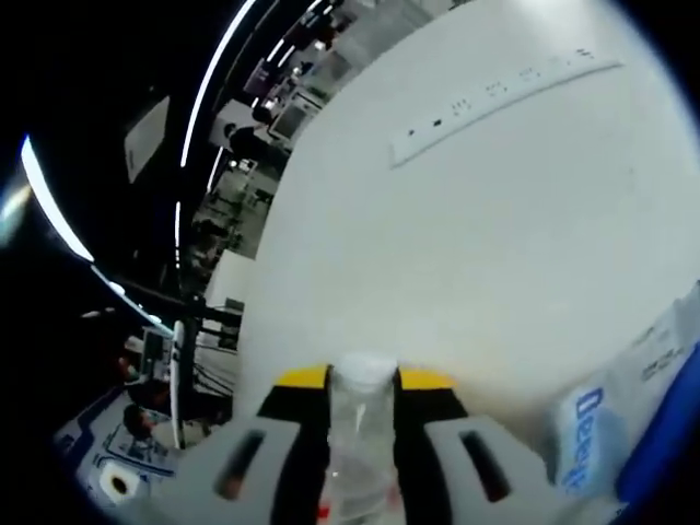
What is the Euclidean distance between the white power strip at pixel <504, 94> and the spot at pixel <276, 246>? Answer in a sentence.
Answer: distance from the white power strip at pixel <504, 94> to the spot at pixel <276, 246> is roughly 0.44 m
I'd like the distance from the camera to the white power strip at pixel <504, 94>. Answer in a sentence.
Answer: The distance from the camera to the white power strip at pixel <504, 94> is 0.13 m.
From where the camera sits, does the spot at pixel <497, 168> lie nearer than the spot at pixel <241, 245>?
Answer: yes
